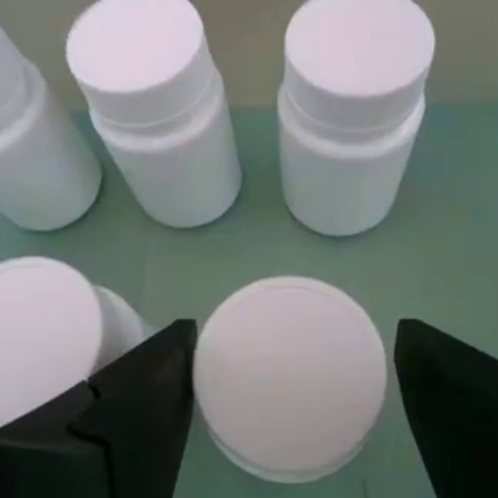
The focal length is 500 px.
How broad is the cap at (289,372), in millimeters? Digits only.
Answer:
33
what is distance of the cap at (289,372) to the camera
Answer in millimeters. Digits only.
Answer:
89
